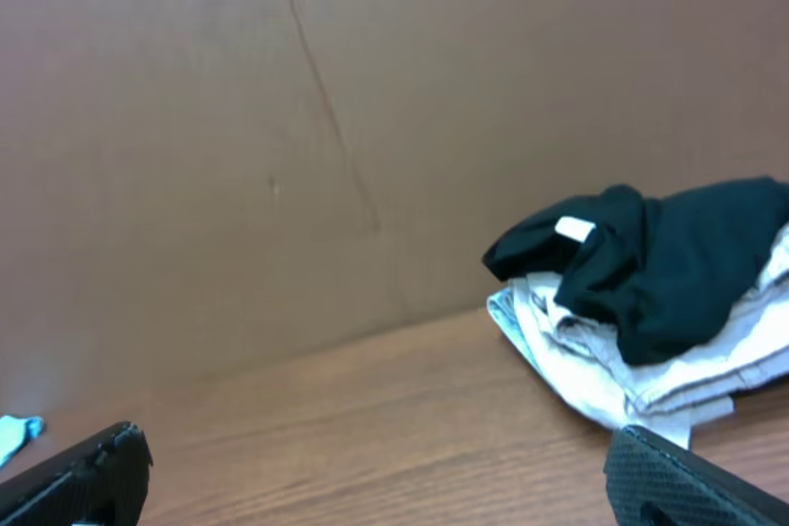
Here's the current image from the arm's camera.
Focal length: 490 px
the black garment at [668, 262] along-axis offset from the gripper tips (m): 0.277
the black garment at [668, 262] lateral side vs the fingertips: right
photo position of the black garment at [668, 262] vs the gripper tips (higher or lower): higher
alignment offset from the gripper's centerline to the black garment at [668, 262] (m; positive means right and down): 0.225, 0.081
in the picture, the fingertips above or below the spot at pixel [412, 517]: above
